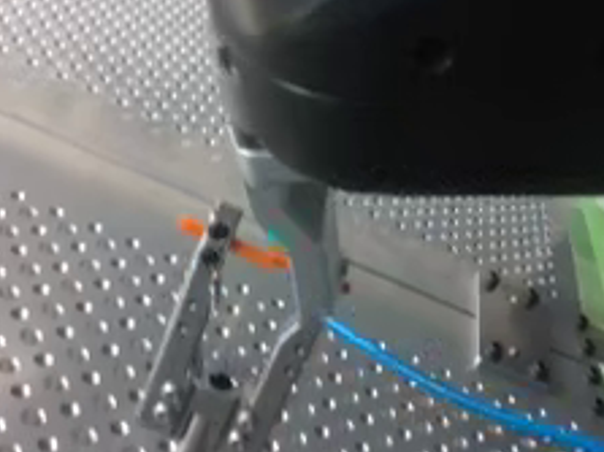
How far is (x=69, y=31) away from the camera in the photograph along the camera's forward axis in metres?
0.619

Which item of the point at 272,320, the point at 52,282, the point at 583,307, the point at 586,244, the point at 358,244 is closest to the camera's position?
the point at 52,282

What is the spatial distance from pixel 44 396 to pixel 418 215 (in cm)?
31.8

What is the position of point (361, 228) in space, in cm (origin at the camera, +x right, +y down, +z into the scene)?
(3.9, 0.2, 54.4)

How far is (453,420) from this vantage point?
0.414 metres

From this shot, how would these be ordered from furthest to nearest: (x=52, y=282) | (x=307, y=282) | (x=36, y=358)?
(x=52, y=282) → (x=36, y=358) → (x=307, y=282)

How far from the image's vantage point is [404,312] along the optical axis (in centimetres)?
48.0

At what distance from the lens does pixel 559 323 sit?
21.02 inches

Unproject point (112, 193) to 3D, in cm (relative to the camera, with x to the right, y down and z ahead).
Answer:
(-10.3, -1.8, 47.4)

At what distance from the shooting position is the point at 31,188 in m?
0.452

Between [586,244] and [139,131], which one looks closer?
[139,131]

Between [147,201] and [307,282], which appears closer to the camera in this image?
[307,282]

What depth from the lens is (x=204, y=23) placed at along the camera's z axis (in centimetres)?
73.2

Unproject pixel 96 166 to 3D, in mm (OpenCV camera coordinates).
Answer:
(-115, -33, 490)

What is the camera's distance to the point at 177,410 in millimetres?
205

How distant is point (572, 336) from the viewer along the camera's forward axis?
52.5cm

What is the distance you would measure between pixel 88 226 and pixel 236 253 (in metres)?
0.076

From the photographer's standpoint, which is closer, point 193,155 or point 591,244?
point 193,155

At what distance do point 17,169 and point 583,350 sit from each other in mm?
352

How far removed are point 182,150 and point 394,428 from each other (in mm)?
239

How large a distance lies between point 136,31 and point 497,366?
387mm

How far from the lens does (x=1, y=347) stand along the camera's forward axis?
0.355m

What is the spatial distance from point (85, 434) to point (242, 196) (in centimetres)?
21.7
